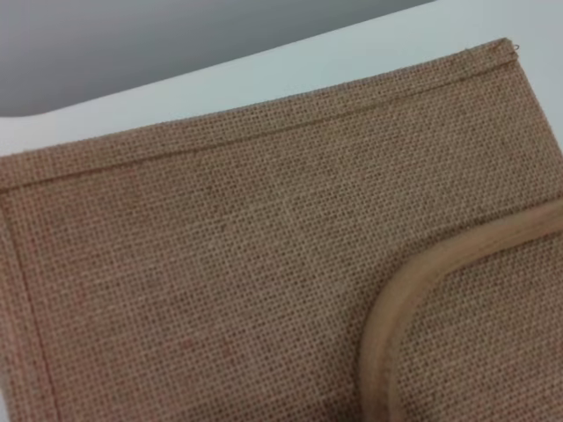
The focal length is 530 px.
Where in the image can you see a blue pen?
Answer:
Can't see any blue pen.
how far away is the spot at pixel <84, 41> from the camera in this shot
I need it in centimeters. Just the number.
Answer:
28.2
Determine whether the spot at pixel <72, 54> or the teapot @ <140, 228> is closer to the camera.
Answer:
Can't see any teapot.
